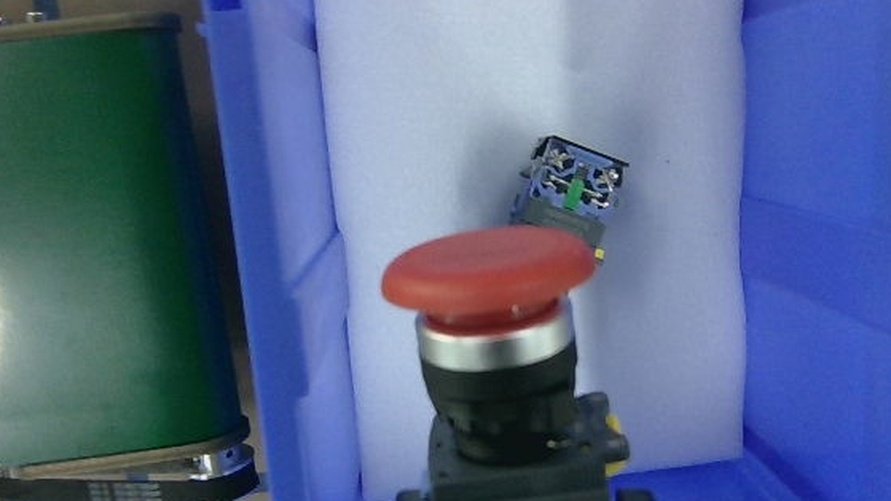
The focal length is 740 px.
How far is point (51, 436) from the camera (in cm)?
27.3
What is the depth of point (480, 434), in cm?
15.1
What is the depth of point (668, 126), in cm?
31.3
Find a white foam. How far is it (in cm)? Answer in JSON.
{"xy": [494, 18], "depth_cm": 29.9}
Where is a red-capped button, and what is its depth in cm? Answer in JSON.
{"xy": [506, 273], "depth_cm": 14.7}
